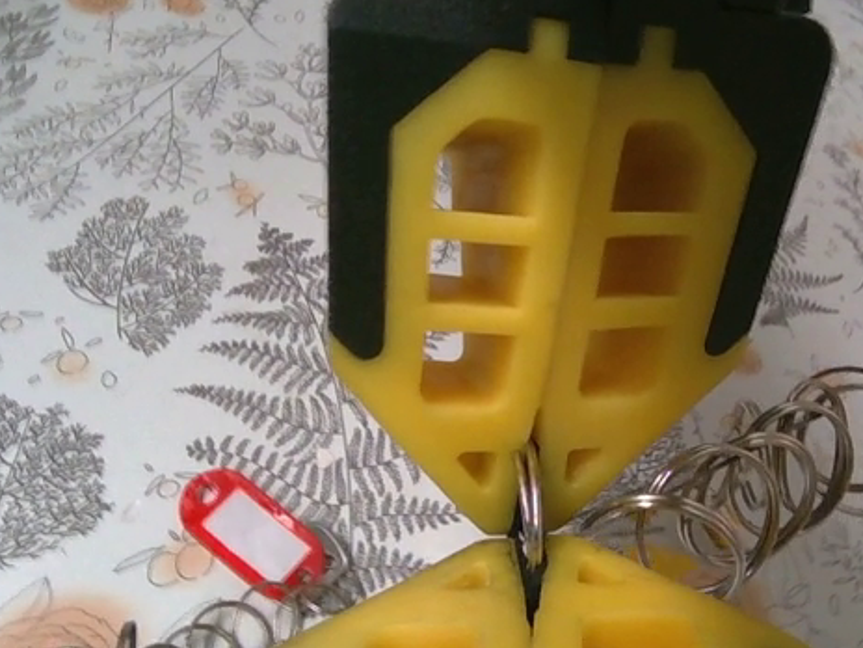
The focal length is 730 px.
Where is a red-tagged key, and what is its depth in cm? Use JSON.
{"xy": [257, 539], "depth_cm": 21.4}
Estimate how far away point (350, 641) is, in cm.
6.7
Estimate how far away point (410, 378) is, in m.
0.082
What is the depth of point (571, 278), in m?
0.081
